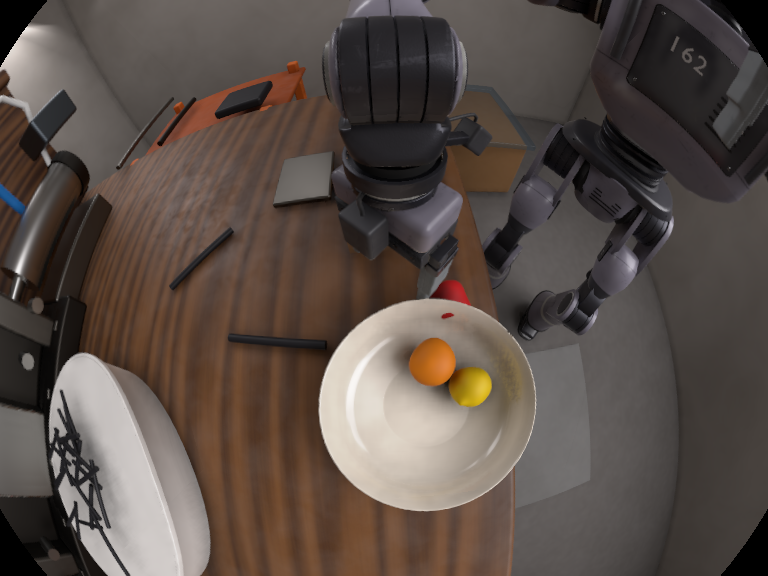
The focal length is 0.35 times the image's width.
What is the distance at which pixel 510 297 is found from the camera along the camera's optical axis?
1.14m

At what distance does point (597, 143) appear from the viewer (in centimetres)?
39.4

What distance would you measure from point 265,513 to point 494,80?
2424 millimetres

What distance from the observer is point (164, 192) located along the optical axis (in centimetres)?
46.6

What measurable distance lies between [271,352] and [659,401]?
1.89 m

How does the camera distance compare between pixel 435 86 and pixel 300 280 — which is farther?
pixel 300 280

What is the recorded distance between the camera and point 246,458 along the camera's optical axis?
26.0cm

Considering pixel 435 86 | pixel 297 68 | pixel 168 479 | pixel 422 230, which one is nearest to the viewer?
pixel 435 86

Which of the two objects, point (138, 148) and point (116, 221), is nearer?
point (116, 221)

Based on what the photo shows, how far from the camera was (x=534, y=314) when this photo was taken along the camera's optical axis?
3.099 ft

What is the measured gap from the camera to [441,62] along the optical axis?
8.2cm

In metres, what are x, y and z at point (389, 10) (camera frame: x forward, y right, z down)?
(0.093, 0.003, -0.158)

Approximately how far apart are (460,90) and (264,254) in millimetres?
350

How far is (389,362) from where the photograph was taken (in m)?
0.29

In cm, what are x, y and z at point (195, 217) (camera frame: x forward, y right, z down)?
(41.8, -36.7, -13.7)

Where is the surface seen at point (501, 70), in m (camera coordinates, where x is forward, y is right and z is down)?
(1.367, 0.864, -1.599)

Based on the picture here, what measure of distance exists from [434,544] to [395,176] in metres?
0.38

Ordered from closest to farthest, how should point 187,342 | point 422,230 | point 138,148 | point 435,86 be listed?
point 435,86 < point 422,230 < point 187,342 < point 138,148

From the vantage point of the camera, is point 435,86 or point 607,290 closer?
point 435,86

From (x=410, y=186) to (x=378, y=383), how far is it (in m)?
0.22

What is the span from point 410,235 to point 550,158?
59.3 centimetres

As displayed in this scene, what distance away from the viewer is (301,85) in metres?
0.81

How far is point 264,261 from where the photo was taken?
0.37 metres
